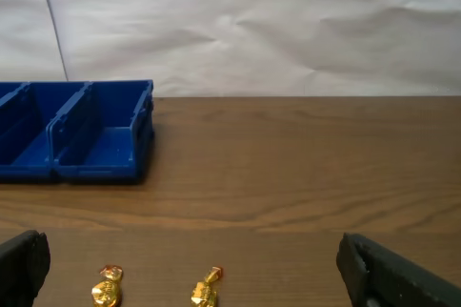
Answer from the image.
<question>Should you shift left or right to be lined up with the gold candies?</question>
<answer>Left for the gold candies.</answer>
<question>Along the approach direction, how far must the gripper still advance to reach the gold candies?</question>
<answer>Around 9.5 centimetres to go.</answer>
<question>Which way, up or down in the wrist camera picture, should the jaws move so they point straight at the gold candies?</question>
<answer>Down, in the image.</answer>
